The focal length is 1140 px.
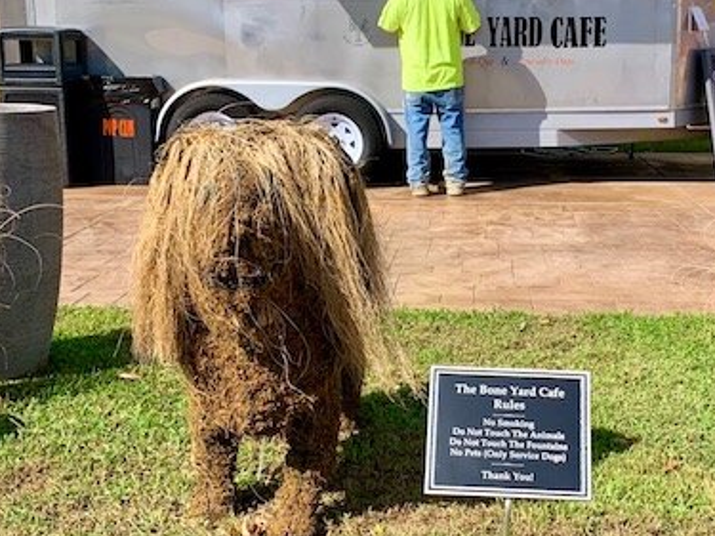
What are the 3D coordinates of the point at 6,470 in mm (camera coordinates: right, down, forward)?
(-1216, 700, 4044)

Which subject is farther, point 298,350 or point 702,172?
point 702,172

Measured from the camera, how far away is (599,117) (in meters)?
9.48

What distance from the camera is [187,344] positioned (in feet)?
11.2

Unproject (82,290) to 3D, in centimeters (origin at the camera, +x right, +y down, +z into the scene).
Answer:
(-152, 13, 643)

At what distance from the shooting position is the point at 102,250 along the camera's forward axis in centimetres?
746

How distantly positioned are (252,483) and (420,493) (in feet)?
1.87

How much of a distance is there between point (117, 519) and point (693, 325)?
3.11 m

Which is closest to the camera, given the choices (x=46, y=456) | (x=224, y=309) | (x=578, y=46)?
(x=224, y=309)

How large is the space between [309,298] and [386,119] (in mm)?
6281

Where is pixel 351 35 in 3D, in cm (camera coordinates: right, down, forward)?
(-5, -192, 941)

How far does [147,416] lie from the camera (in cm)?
447

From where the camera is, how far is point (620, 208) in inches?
347

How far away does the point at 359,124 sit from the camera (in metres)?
9.52

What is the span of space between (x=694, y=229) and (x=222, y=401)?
537 cm

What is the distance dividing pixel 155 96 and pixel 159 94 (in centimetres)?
4

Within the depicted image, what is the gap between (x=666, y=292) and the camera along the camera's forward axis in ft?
20.6

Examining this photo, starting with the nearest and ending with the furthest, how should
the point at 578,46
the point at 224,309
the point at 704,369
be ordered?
the point at 224,309, the point at 704,369, the point at 578,46

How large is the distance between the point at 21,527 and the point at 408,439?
4.64 feet

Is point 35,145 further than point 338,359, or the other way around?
point 35,145

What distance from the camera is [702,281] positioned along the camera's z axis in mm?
6517

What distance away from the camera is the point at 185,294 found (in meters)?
3.32
